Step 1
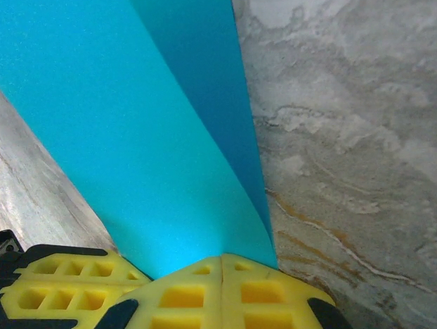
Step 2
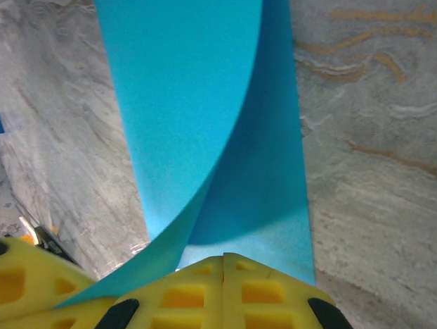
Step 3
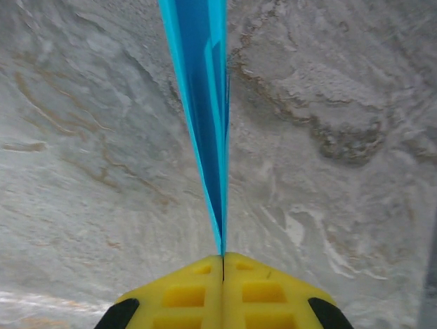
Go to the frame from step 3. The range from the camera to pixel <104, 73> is 206 mm.
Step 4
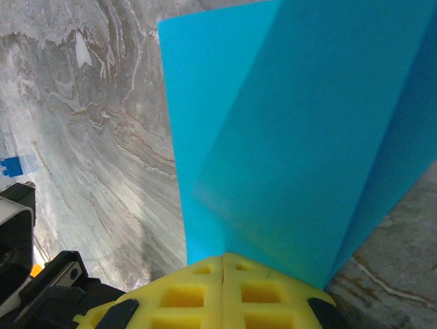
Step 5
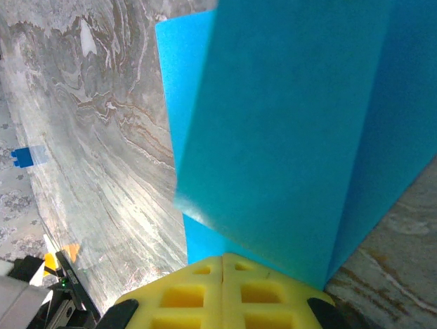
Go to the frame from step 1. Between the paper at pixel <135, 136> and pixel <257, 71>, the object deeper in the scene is the paper at pixel <135, 136>.
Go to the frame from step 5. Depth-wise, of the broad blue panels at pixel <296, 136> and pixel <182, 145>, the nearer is the broad blue panels at pixel <296, 136>.
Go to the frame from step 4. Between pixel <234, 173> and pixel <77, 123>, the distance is 147 mm.
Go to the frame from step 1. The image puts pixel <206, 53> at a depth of 64 mm.
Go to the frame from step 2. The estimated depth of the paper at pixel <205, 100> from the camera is 103 mm.
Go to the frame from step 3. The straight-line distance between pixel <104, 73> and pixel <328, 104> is 225 mm.
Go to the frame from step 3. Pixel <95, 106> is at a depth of 203 mm.
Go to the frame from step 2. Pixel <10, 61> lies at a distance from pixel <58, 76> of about 134 mm.
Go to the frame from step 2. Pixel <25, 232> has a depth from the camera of 629 mm.
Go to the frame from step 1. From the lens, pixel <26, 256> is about 136 mm away.
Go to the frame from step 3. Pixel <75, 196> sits 196 mm from the camera.
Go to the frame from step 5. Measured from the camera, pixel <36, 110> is 308 mm away.
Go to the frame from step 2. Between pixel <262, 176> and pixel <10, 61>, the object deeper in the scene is pixel <10, 61>.
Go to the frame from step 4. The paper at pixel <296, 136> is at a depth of 61 mm.
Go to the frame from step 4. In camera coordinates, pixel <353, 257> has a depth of 61 mm.
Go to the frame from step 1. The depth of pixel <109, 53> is 78 mm.
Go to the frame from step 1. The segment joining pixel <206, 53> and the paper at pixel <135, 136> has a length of 39 mm.
